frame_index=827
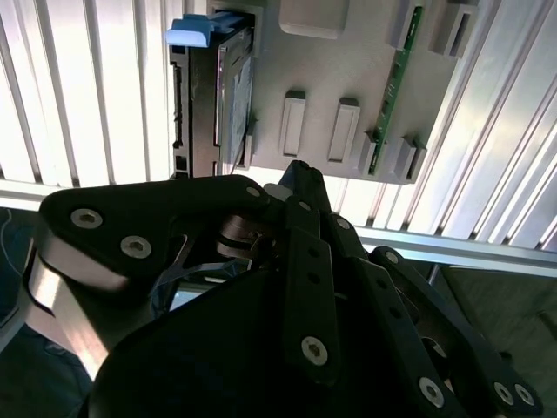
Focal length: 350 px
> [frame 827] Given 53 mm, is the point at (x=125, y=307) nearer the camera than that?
nope
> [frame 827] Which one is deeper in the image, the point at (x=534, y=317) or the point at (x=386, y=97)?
the point at (x=534, y=317)
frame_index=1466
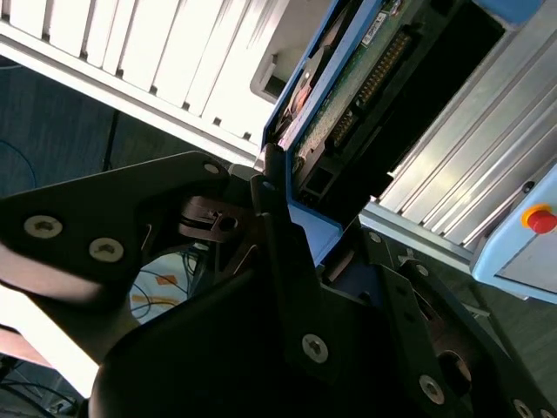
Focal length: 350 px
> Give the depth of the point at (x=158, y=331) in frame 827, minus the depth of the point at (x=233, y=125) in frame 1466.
-351 mm
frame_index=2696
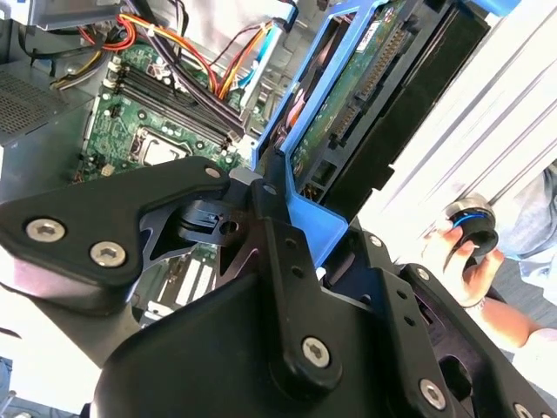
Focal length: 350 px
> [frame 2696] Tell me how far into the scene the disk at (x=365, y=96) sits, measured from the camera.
117 mm
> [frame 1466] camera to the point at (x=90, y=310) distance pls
67 mm
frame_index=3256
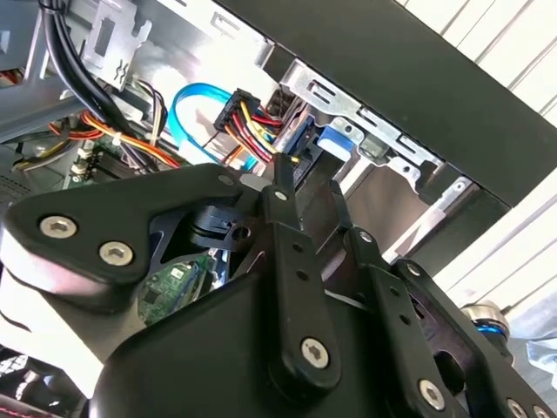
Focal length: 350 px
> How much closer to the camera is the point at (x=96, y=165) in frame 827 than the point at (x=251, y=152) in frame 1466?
85 mm
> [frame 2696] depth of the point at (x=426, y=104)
112 mm
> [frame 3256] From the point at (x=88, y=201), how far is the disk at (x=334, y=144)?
113 mm
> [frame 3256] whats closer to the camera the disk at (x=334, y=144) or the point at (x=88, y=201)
the point at (x=88, y=201)
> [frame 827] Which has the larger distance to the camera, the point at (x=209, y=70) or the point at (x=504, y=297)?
the point at (x=504, y=297)
